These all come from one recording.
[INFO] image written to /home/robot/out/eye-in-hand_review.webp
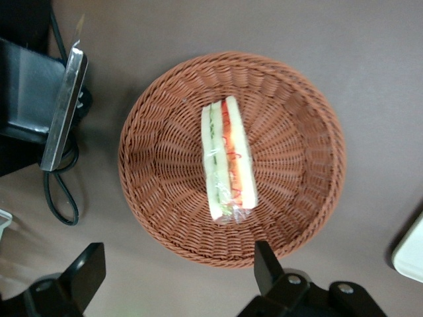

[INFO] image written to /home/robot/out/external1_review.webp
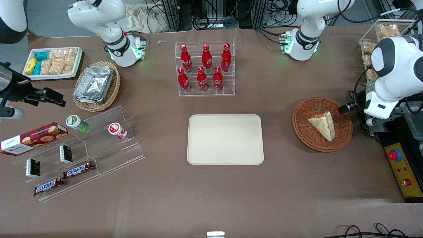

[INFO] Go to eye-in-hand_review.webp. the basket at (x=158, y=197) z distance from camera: 0.39 m
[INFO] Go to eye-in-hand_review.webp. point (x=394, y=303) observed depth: 0.43 m
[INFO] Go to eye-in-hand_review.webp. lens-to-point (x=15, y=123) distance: 0.32 m
